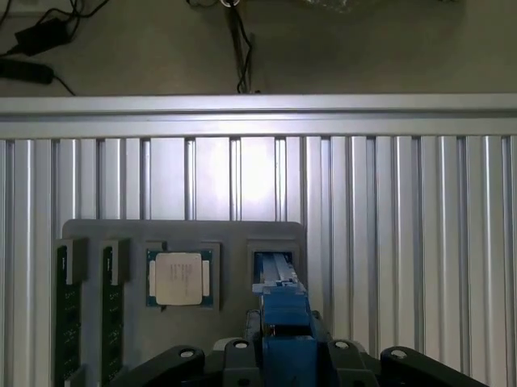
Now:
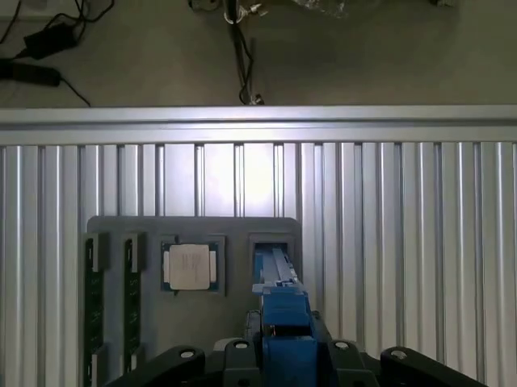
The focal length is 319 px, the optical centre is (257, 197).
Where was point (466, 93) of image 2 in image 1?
[472, 90]
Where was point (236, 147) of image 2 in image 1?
[232, 141]
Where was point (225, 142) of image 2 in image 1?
[220, 135]
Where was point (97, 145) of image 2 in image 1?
[74, 139]
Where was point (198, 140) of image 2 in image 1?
[188, 134]
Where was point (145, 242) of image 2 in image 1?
[128, 249]
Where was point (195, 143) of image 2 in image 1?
[186, 137]
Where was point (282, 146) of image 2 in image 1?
[284, 140]
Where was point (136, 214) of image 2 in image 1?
[117, 217]
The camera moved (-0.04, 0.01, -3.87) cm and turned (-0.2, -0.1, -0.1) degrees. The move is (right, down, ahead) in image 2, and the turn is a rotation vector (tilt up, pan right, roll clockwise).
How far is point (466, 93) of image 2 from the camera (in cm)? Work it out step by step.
Match in image 1: (472, 90)
Lens distortion: small
Without the rotation = (472, 90) rotated by (0.2, 0.1, 0.1) degrees = (473, 89)
Shift in x = 473 - 466 = 7 px, too small to triangulate
Depth ≈ 116.2 cm
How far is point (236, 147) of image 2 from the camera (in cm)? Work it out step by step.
Match in image 1: (232, 141)
Lens distortion: small
Without the rotation = (232, 141) rotated by (0.2, 0.1, 0.1) degrees = (233, 140)
Shift in y = 140 - 147 = -7 px, too small to triangulate
Depth ≈ 31.9 cm
